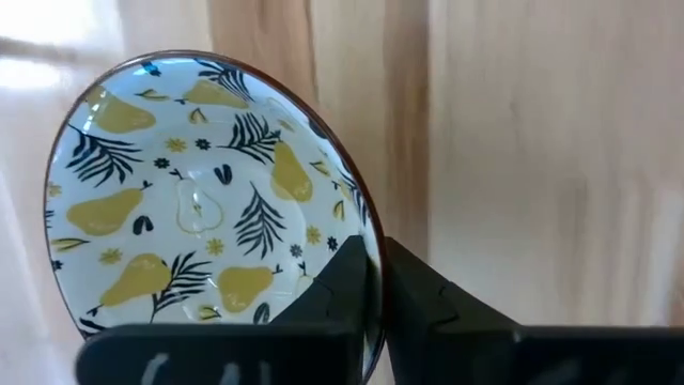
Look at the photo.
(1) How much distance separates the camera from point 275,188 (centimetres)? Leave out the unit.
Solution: 13.2
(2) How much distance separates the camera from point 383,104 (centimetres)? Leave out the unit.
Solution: 12.9
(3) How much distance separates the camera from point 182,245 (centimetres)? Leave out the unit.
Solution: 13.8
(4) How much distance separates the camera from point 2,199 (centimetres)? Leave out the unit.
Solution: 18.2
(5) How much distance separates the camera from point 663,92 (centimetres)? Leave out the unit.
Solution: 10.8
